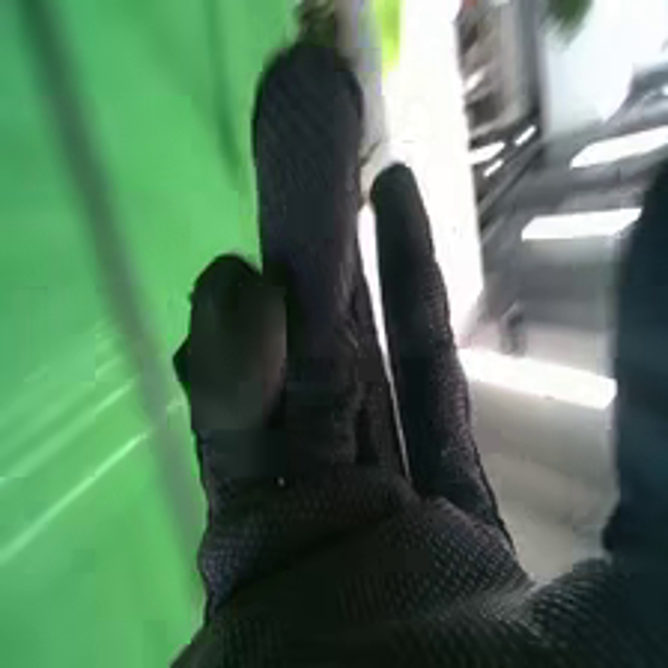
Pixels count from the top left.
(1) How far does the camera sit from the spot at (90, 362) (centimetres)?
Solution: The camera is 101.7 cm from the spot at (90, 362).
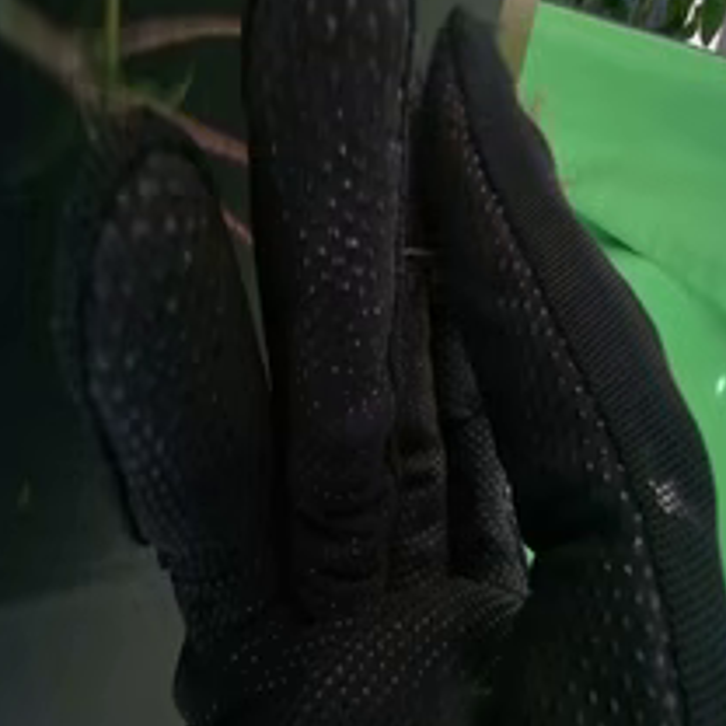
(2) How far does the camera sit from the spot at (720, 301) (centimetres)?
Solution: The camera is 109.6 cm from the spot at (720, 301).
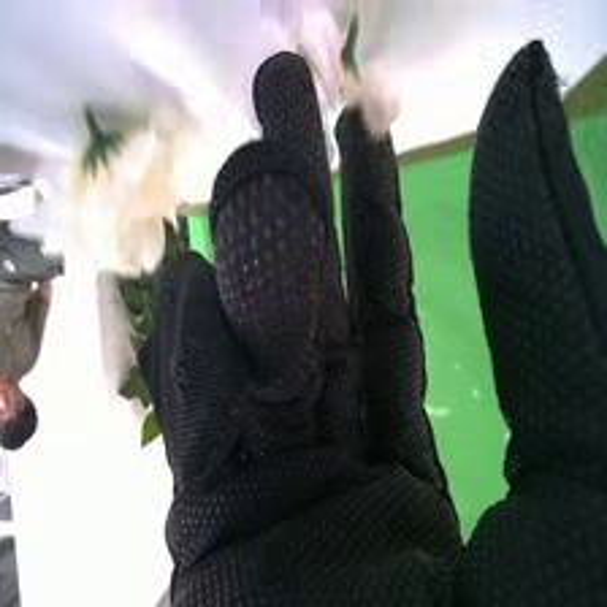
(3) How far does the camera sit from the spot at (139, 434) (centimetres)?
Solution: The camera is 264.9 cm from the spot at (139, 434).
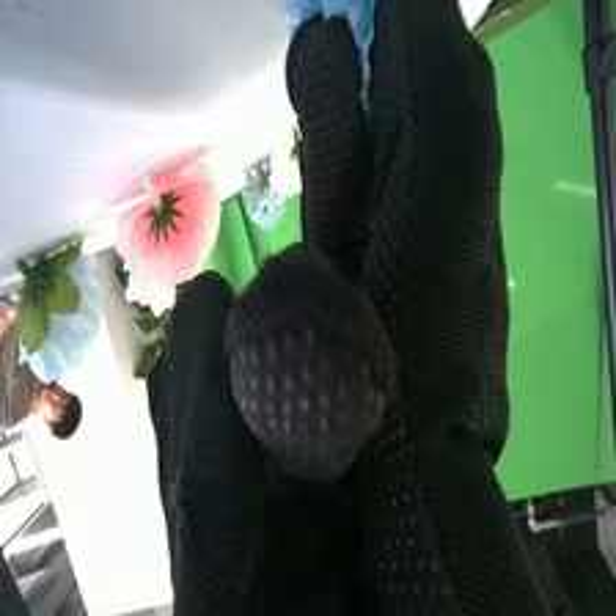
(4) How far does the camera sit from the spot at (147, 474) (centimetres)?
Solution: The camera is 277.5 cm from the spot at (147, 474).
